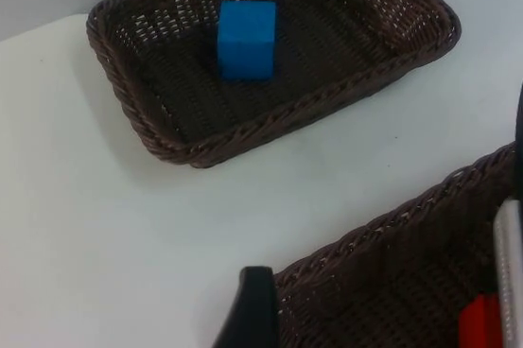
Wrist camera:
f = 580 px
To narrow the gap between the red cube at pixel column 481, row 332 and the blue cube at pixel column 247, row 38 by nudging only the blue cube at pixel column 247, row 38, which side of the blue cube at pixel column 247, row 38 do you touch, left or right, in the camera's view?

left

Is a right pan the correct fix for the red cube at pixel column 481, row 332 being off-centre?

yes

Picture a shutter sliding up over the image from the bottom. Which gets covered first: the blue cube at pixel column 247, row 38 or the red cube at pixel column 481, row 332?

the red cube

